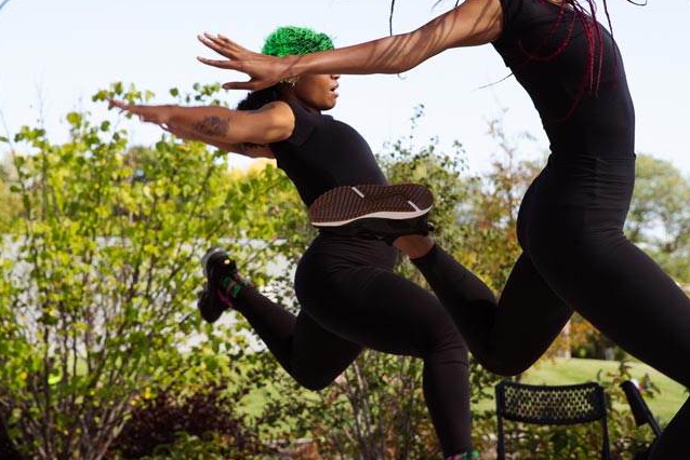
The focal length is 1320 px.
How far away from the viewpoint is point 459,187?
9378 millimetres

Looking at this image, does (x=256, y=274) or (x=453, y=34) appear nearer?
(x=453, y=34)

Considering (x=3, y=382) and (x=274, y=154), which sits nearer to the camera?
(x=274, y=154)

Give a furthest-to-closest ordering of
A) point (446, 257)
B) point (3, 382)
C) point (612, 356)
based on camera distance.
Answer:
point (612, 356) → point (3, 382) → point (446, 257)

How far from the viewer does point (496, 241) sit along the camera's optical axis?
31.6 feet

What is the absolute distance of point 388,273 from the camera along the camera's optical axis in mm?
4395

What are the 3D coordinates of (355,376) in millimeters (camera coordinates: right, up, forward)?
(69, -954, 8641)

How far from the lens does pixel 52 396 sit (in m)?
9.39

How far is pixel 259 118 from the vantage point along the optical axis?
13.6ft

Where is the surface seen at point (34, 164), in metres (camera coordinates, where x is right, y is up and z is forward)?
(-2.25, 0.48, 9.68)

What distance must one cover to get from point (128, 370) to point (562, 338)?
10250 millimetres

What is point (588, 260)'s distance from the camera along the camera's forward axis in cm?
349

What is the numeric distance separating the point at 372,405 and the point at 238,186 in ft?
6.56

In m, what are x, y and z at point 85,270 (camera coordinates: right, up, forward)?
(-1.81, -0.28, 9.36)

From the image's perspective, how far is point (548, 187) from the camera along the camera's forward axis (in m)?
3.65

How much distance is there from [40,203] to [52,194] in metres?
0.13

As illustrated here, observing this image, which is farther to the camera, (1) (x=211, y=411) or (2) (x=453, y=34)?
(1) (x=211, y=411)

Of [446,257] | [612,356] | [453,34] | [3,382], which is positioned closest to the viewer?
[453,34]

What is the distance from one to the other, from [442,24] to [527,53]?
0.30m

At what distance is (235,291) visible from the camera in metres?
5.23

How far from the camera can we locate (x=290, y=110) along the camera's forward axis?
14.2 ft

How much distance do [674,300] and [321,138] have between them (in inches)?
56.3

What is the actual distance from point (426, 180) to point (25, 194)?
2905mm
